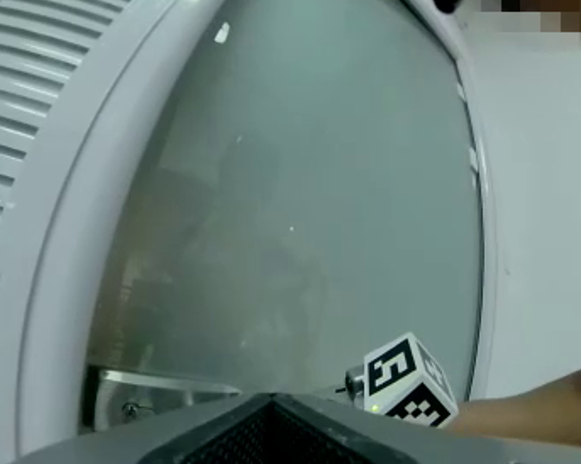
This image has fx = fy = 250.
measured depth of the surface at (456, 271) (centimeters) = 57.7
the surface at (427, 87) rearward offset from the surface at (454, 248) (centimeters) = 10.0
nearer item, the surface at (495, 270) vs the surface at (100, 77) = surface at (100, 77)
